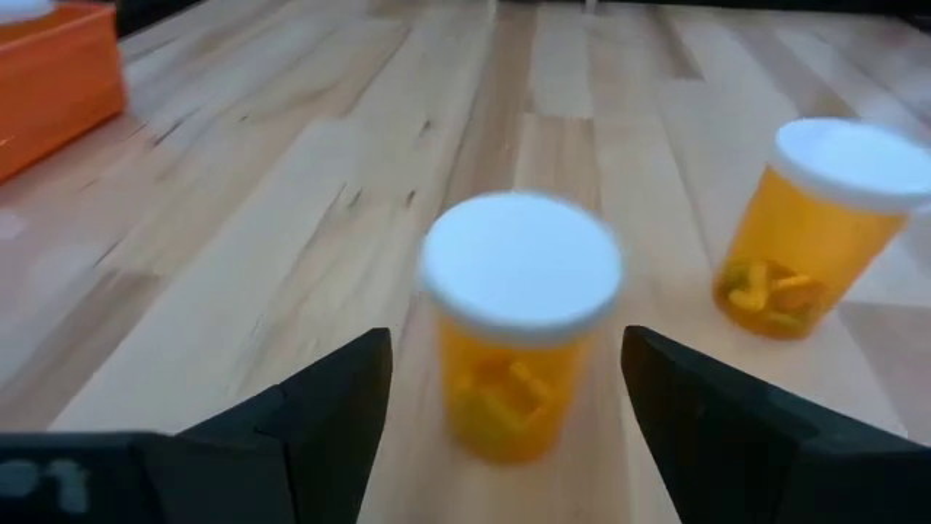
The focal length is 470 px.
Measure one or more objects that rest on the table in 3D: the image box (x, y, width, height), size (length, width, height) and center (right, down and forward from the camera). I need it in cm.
1. orange pill bottle: [420, 192, 201, 271], [4.2, 3.9, 6.7], [1.2, 2.1, 12.6] cm

